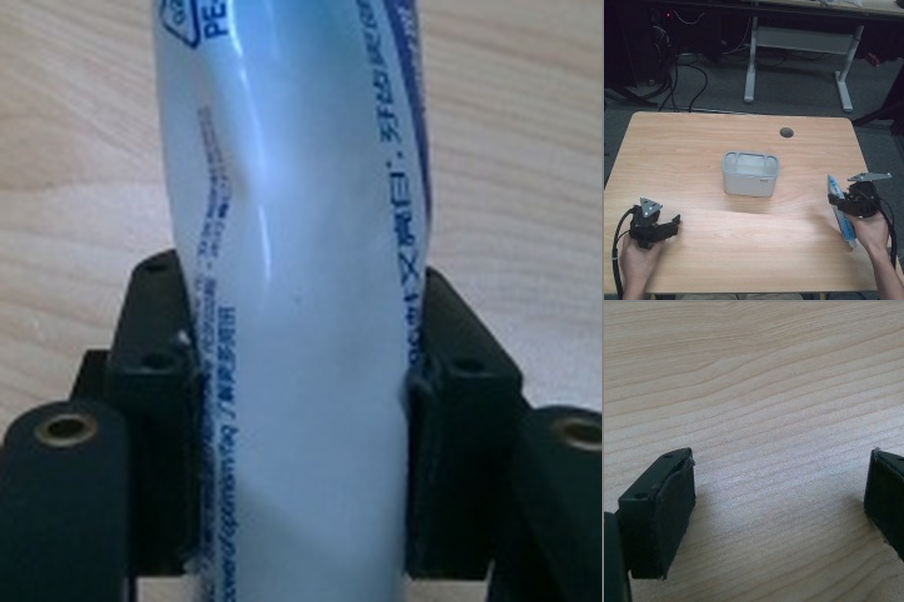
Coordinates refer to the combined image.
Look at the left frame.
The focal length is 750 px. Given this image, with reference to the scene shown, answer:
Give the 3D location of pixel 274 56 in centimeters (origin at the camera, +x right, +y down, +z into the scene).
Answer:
(-0.3, -2.4, 7.3)

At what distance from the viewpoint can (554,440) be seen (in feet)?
0.25

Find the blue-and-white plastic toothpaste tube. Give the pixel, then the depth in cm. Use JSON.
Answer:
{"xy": [303, 219], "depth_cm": 7.6}

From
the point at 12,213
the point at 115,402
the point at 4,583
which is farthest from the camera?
the point at 12,213

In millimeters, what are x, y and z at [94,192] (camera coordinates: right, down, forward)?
(-55, -29, 194)

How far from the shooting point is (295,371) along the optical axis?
3.06 inches

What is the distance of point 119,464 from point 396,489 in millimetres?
32

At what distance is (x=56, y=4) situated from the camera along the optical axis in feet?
0.72

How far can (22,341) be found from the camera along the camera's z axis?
178 millimetres

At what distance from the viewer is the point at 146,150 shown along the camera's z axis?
199 millimetres

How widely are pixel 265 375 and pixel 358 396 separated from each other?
1.0 cm

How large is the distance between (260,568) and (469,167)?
0.14 m

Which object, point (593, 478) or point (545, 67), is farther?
point (545, 67)

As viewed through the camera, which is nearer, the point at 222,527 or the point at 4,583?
the point at 4,583

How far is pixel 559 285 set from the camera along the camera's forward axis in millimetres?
186

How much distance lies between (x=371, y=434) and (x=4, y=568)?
0.132 ft

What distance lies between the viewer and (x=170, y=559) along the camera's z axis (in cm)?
8.3

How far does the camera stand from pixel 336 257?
0.253 ft
